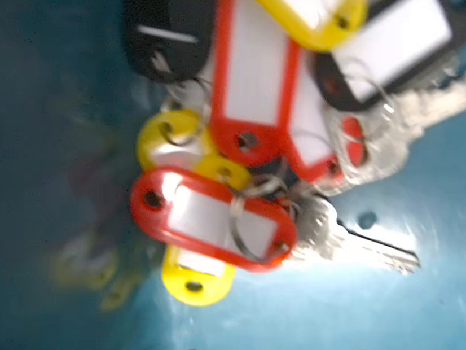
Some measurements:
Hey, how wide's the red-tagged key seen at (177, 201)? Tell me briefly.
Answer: The breadth of the red-tagged key seen at (177, 201) is about 2.0 centimeters.
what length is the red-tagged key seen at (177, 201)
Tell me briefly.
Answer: Measured end to end, the red-tagged key seen at (177, 201) is approximately 4.8 centimeters.
